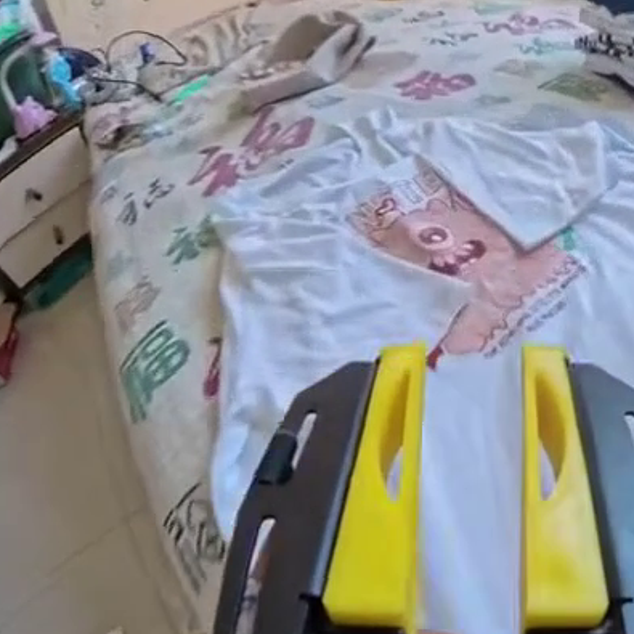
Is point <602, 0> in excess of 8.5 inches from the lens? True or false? true
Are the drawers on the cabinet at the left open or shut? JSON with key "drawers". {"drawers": "shut"}
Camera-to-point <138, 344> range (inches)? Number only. 19.8
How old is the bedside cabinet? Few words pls Can't tell from the photo.
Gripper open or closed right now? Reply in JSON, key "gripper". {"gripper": "open"}
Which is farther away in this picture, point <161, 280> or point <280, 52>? point <280, 52>
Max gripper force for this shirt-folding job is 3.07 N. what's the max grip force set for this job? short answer 3.07 N
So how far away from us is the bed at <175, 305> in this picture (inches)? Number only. 20.3
